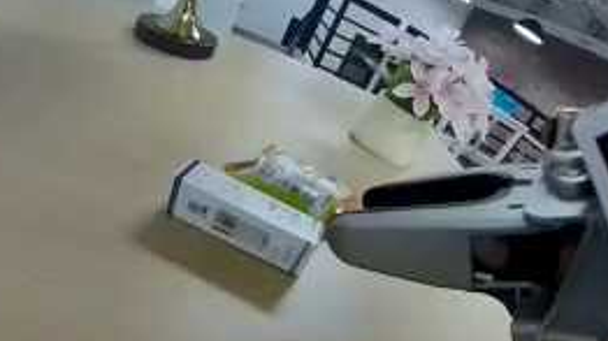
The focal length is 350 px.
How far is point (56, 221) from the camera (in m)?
0.184
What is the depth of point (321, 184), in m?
0.295
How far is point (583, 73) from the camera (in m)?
4.494
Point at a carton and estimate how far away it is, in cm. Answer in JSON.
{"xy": [242, 214], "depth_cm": 22.2}
